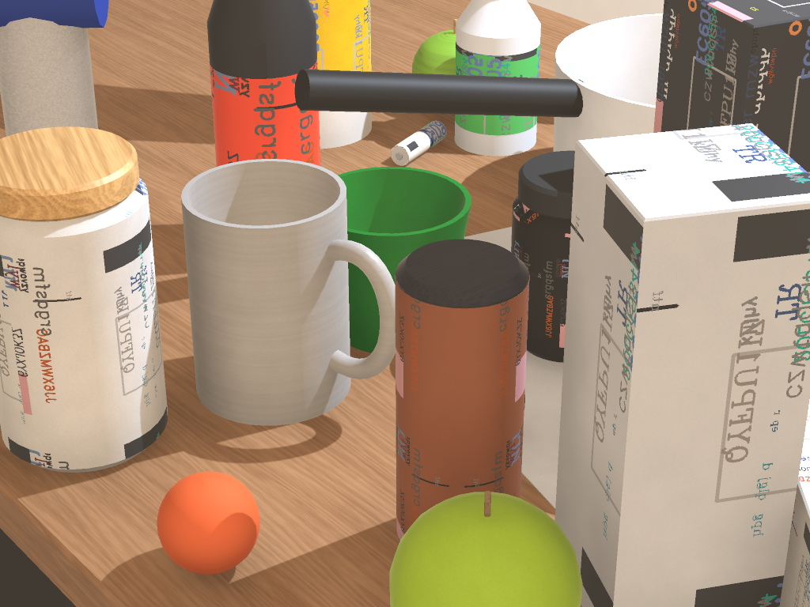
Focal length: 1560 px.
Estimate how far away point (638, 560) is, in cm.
59.0
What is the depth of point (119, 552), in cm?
67.1
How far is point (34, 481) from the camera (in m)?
0.717
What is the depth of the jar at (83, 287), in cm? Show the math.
Actual span ≈ 15.7 cm
Edge pixels: (83, 127), (83, 471)
Apparent span = 471 − 127 = 344 px
Distance from the camera = focal length × actual span / apparent span = 1560 × 15.7 / 344 = 71.2 cm
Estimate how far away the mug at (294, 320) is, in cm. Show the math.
Actual span ≈ 12.9 cm
Edge pixels: (281, 159), (302, 420)
Apparent span = √((302 − 281)² + (420 − 159)²) = 262 px
Distance from the camera = focal length × actual span / apparent span = 1560 × 12.9 / 262 = 76.8 cm
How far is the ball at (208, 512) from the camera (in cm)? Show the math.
Actual span ≈ 4.2 cm
Edge pixels: (208, 471), (208, 574)
Apparent span = 574 − 471 = 103 px
Distance from the camera = focal length × actual span / apparent span = 1560 × 4.2 / 103 = 63.6 cm
